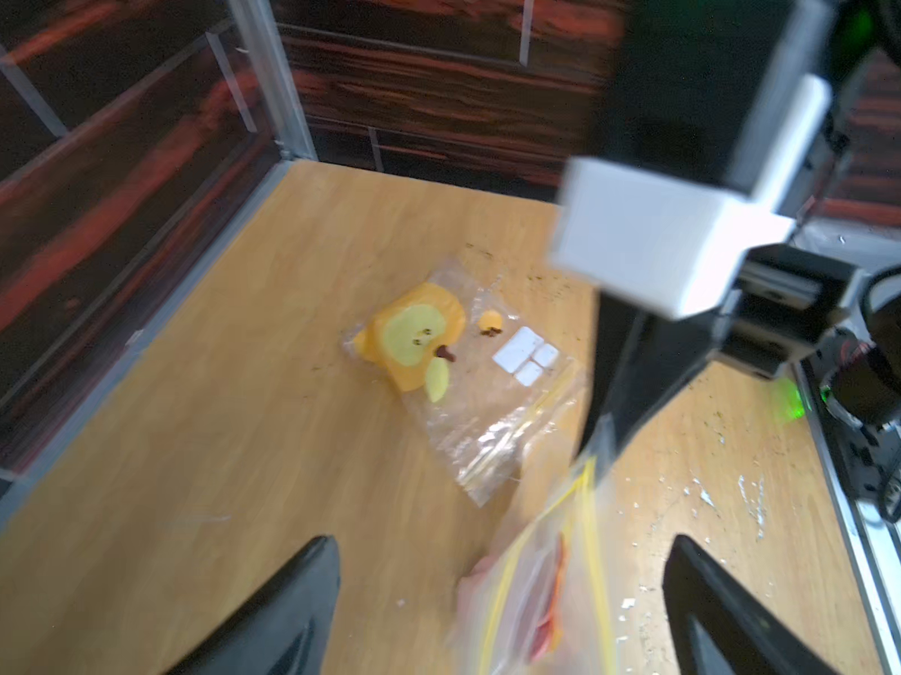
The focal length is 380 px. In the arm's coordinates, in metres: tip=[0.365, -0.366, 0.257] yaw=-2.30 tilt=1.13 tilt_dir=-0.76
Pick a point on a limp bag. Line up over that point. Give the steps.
Limp bag: at (486, 383)
Spot straight below the gripper: (478, 622)
Gap right in the image ≈ 0.006 m
Gap up in the image ≈ 0.192 m
Image right, in the arm's axes = (cos(yaw), sin(yaw)) = (cos(-2.30), sin(-2.30)) = (-0.666, -0.746)
Image up, in the arm's axes = (-sin(yaw), cos(yaw)) = (0.746, -0.666)
Move = gap right × image right + gap up × image up = 0.006 × (-0.666, -0.746) + 0.192 × (0.746, -0.666) = (0.139, -0.132) m
Target = tip + move = (0.365, -0.366) + (0.139, -0.132) = (0.504, -0.498) m
Distance to move = √(0.139² + (-0.132)²) = 0.192 m
Lined up already (within 0.02 m)? 0.192 ≥ 0.02, so no
